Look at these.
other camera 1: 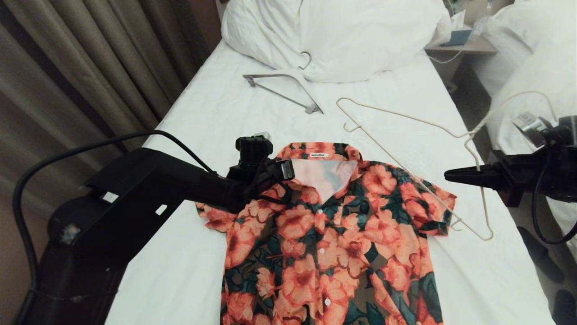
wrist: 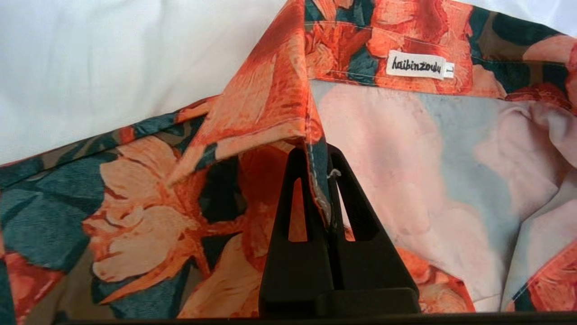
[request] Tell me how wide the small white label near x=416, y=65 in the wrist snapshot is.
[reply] About 14 millimeters.
